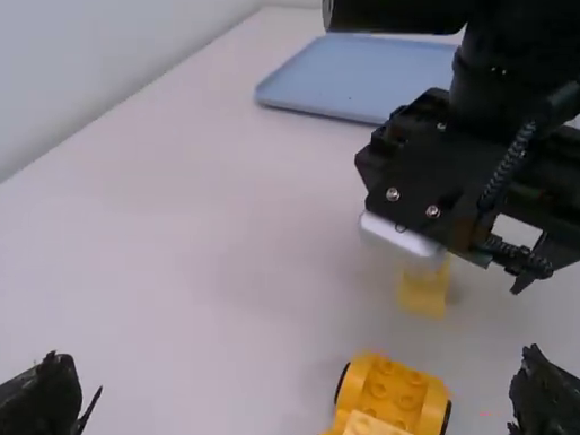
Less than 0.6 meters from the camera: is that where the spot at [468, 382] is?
yes

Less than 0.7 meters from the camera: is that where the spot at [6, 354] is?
yes

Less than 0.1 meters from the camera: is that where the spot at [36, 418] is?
yes

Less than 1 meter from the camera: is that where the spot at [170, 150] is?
yes

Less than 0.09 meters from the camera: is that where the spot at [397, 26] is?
no

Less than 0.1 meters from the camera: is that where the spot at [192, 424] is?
no

